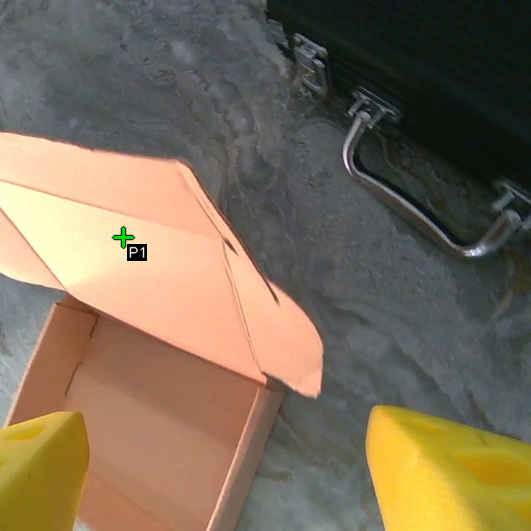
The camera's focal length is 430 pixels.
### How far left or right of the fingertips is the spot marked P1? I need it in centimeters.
left 4.1

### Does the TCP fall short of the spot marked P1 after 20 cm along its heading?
No.

